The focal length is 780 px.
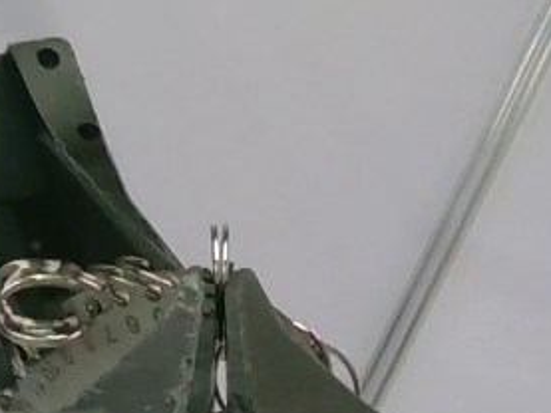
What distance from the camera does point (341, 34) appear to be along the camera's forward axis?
0.90 m

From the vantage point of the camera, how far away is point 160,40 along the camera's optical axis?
0.80 metres

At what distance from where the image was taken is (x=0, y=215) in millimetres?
244

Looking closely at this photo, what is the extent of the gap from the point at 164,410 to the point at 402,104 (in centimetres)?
91.5

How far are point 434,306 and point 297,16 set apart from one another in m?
0.42

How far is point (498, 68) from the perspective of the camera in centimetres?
103.5

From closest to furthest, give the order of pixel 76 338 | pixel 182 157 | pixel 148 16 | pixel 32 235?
pixel 76 338 → pixel 32 235 → pixel 148 16 → pixel 182 157

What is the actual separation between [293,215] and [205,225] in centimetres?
11.4

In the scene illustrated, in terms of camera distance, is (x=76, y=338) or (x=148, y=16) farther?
(x=148, y=16)

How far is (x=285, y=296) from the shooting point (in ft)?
3.09

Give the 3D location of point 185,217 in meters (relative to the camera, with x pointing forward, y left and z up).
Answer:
(0.854, 0.100, -0.012)

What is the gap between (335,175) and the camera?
0.94 m

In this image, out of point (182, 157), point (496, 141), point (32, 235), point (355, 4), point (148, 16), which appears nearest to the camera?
point (32, 235)

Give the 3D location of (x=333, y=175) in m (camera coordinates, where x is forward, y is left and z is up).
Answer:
(0.939, -0.068, 0.037)

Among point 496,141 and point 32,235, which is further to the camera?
point 496,141

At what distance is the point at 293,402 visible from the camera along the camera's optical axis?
0.09m

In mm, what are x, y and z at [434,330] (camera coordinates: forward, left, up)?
(1001, -201, -158)

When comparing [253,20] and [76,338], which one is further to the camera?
[253,20]

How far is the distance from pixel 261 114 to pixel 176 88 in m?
0.11

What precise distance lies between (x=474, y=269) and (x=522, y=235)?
0.243 feet

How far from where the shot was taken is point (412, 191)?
3.298 feet

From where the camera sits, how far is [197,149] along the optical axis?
843 millimetres

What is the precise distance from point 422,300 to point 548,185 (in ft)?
0.70
